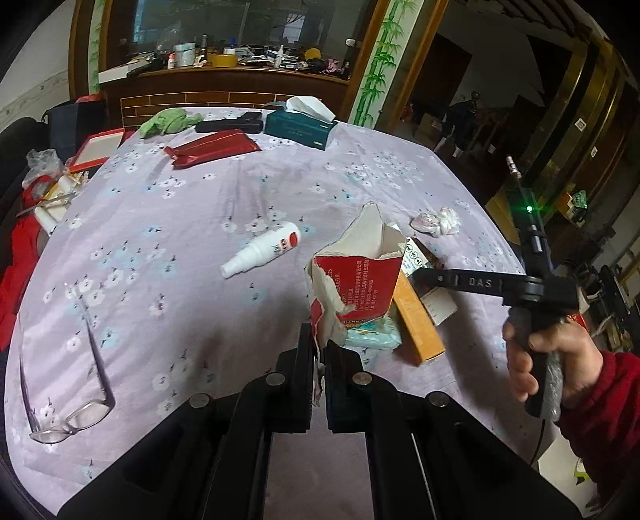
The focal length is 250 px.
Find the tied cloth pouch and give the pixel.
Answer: no tied cloth pouch visible
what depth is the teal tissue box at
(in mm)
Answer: 456 millimetres
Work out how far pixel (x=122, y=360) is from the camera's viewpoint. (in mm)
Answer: 163 millimetres
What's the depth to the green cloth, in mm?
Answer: 389 millimetres
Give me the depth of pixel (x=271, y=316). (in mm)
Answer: 236 millimetres
